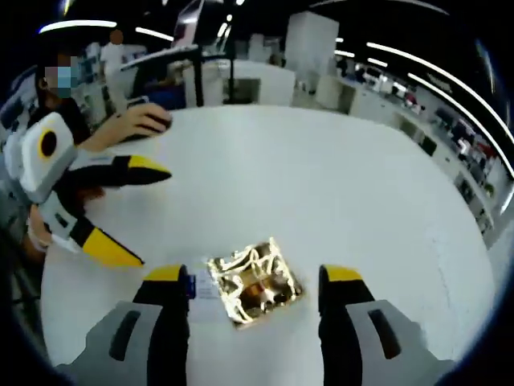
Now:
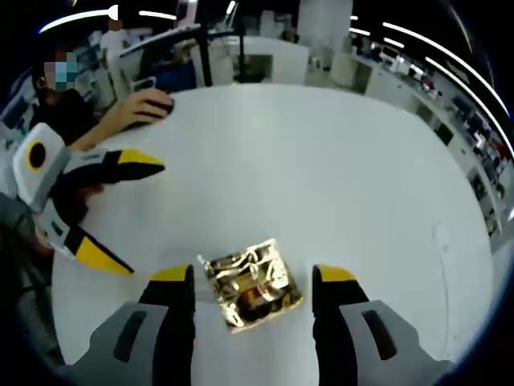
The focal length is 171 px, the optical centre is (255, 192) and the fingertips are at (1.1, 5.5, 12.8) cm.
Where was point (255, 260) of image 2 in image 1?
[256, 258]
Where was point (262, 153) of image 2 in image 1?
[257, 164]
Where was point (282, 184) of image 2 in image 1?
[277, 191]
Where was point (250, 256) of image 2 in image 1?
[252, 254]
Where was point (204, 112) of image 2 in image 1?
[201, 128]
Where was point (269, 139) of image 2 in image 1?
[263, 152]
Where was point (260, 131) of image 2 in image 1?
[255, 145]
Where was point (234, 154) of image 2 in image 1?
[232, 165]
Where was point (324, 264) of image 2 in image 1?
[330, 264]
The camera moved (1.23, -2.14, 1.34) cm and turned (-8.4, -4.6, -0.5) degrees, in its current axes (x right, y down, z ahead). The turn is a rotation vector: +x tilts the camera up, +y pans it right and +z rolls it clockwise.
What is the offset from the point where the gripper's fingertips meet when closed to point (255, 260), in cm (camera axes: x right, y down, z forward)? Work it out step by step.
Match in image 1: (256, 258)
Lens distortion: small
Corrected for the turn = (256, 258) rotated by (8.4, 4.6, 0.5) degrees = (269, 231)
Disparity in y = 231 − 260 = -29 px
Pixels from centre = 231 − 192 = 39 px
Depth = (focal length × move down − pixels from centre × move ahead) ÷ disparity = (171 × (-2.14) − 39 × 1.34) ÷ (-29) = (-365.94 − 52.26) ÷ (-29) = -418.2 ÷ (-29) = 14.4 cm
Right of the camera ≈ 0.0 cm
Down from the camera ≈ 6.1 cm
Offset = (right, down, depth) − fingertips = (0.0, 6.1, 14.4) − (1.1, 5.5, 12.8) = (-1.1, 0.6, 1.6) cm
Would the fingertips close on that exact spot? no
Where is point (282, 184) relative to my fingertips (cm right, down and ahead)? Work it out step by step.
Match in image 1: (277, 191)
Lens distortion: small
Corrected for the turn = (277, 191) rotated by (8.4, 4.6, 0.5) degrees = (292, 166)
Disparity in y = 166 − 184 = -18 px
Pixels from centre = 166 − 192 = -26 px
Depth = (focal length × move down − pixels from centre × move ahead) ÷ disparity = (171 × (-2.14) − (-26) × 1.34) ÷ (-18) = (-365.94 − (-34.84)) ÷ (-18) = -331.1 ÷ (-18) = 18.4 cm
Right of the camera = (x − centre x) × depth ÷ focal length = (282 − 255) × 18.4 ÷ 171 = 2.9 cm
Down from the camera = (y − centre y) × depth ÷ focal length = (184 − 192) × 18.4 ÷ 171 = -0.9 cm
Offset = (right, down, depth) − fingertips = (2.9, -0.9, 18.4) − (1.1, 5.5, 12.8) = (1.8, -6.4, 5.6) cm
Would the fingertips close on that exact spot? no
